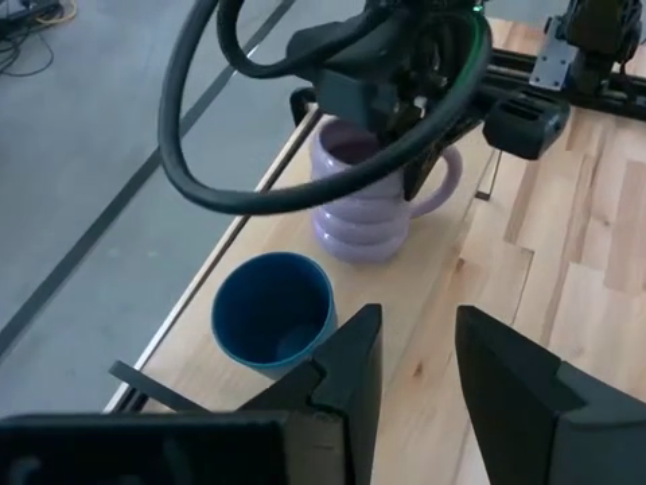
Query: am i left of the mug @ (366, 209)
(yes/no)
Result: No.
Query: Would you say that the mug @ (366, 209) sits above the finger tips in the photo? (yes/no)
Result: Yes.
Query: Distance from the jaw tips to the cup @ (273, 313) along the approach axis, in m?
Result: Approx. 0.199 metres.
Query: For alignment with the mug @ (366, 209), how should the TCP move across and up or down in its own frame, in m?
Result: Left 0.021 metres; down 0.029 metres.
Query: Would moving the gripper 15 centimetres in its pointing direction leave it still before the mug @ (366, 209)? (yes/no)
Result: Yes.
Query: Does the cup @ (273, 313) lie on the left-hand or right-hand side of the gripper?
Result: Left.
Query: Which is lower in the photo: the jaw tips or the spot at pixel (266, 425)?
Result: The spot at pixel (266, 425).
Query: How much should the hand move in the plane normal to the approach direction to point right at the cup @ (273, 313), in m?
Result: Left 0.092 metres; down 0.106 metres.
